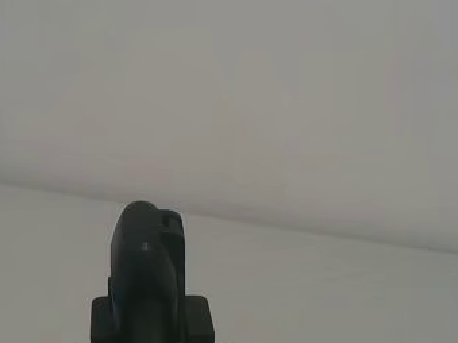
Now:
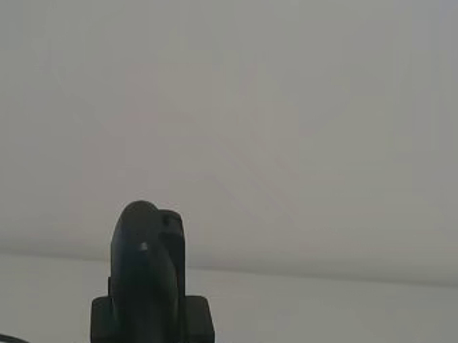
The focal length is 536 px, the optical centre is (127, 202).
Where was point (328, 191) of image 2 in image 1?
[254, 143]
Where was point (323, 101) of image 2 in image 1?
[258, 56]
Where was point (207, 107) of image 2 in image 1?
[148, 49]
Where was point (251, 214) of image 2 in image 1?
[180, 159]
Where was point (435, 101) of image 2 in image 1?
[359, 68]
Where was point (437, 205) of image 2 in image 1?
[349, 167]
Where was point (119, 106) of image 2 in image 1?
[63, 37]
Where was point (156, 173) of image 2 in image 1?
[93, 110]
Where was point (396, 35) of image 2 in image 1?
out of view
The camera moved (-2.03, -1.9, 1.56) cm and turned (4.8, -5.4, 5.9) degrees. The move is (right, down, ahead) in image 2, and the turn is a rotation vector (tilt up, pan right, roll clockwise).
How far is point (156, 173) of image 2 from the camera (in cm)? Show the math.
In image 1: (93, 110)
Lens distortion: small
Without the rotation = (93, 110) rotated by (-4.8, 5.4, -5.9) degrees = (137, 157)
Shift in x = 137 - 156 = -19 px
Pixels from centre = 137 - 127 = 10 px
Depth = (focal length * move right - pixels from centre * move ahead) / shift = (536 * (-2.03) - 10 * 1.56) / (-19) = (-1088.08 - 15.6) / (-19) = -1103.68 / (-19) = 58.1 cm
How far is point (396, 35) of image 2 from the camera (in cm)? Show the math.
In image 1: out of view, so can't triangulate
Depth by eye: about 44.4 cm
